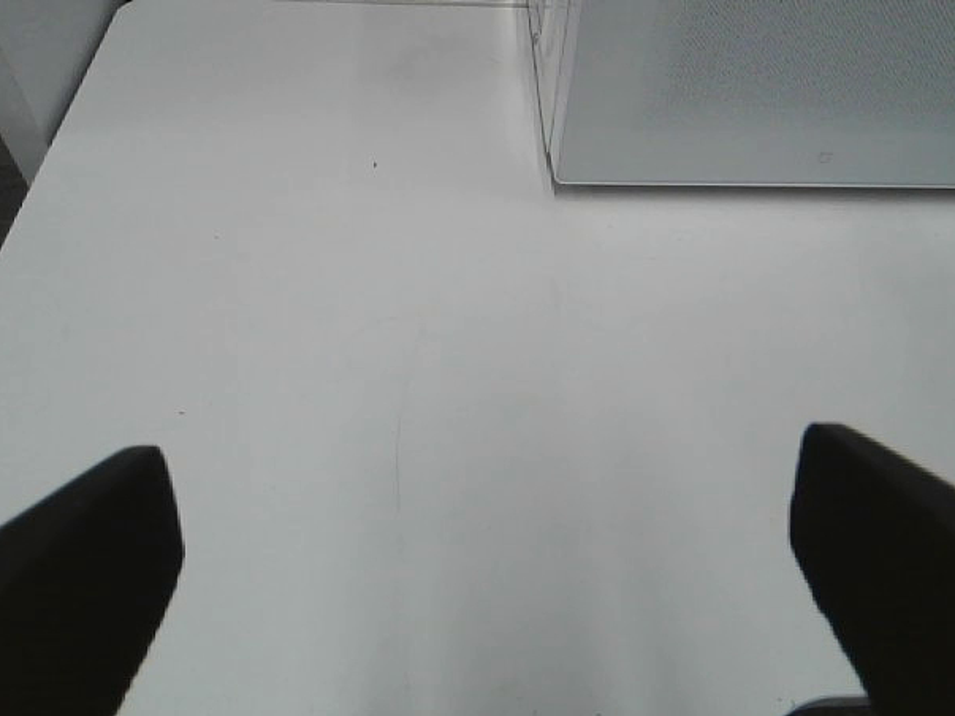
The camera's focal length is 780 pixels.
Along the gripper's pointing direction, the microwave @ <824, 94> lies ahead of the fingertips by 0.394 metres.
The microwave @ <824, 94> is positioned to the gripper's right.
